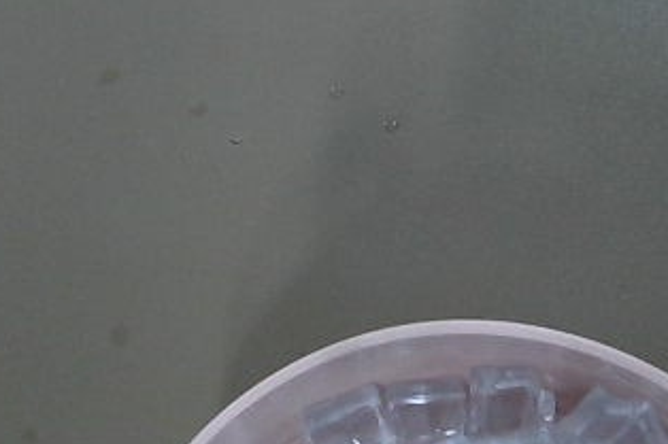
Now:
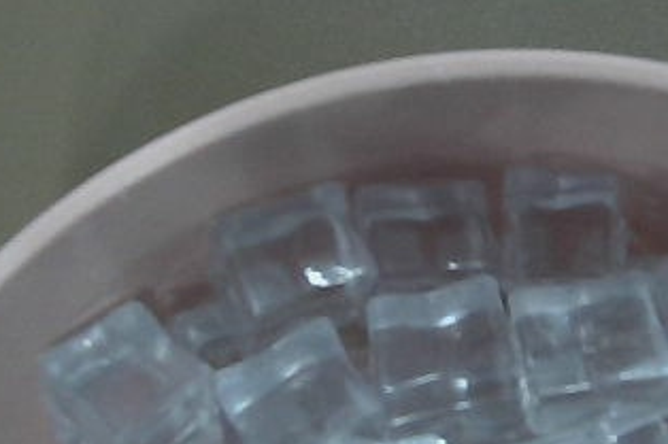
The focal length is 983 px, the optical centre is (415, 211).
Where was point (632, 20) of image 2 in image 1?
[570, 257]
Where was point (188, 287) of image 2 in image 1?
out of view
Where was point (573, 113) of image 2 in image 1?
[482, 345]
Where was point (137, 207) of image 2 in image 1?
[260, 410]
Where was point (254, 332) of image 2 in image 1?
out of view
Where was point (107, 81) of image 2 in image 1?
[244, 321]
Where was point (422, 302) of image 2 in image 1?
out of view
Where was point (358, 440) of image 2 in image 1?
out of view
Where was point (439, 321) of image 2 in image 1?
out of view
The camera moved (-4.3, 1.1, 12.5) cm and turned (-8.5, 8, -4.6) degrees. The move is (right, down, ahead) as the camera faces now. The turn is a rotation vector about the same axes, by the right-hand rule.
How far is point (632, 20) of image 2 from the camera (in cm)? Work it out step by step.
Match in image 1: (570, 257)
Lens distortion: small
Without the rotation = (570, 257) rotated by (8.5, -8, 4.6) degrees = (433, 118)
Parallax in x = 433 - 632 = -199 px
Pixels from centre = 433 - 415 = 18 px
Depth = (focal length × move right - pixels from centre × move ahead) / parallax = (983 × (-4.3) - 18 × 12.5) / (-199) = (-4226.9 - 225) / (-199) = -4451.9 / (-199) = 22.4 cm
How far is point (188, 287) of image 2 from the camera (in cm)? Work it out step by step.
Match in image 1: out of view, so can't triangulate
Depth by eye ≈ 16.7 cm
